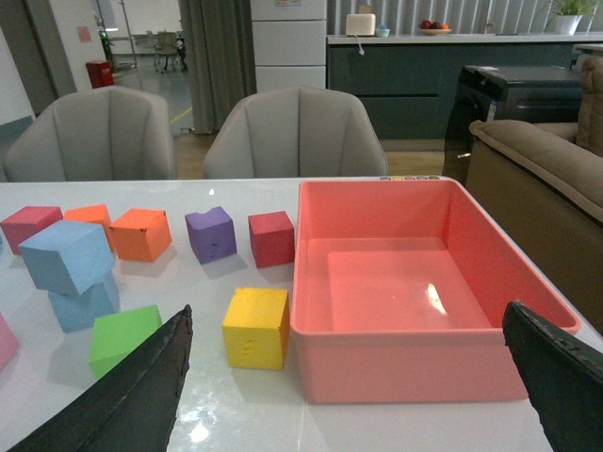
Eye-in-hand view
the yellow cube at (x=255, y=326) depth: 0.377 m.
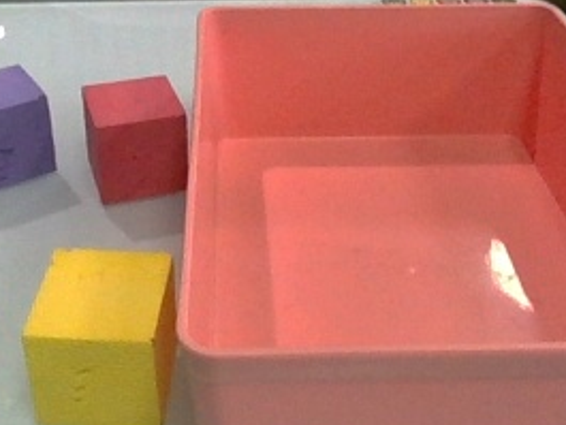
the red bin at (x=462, y=411) depth: 0.347 m.
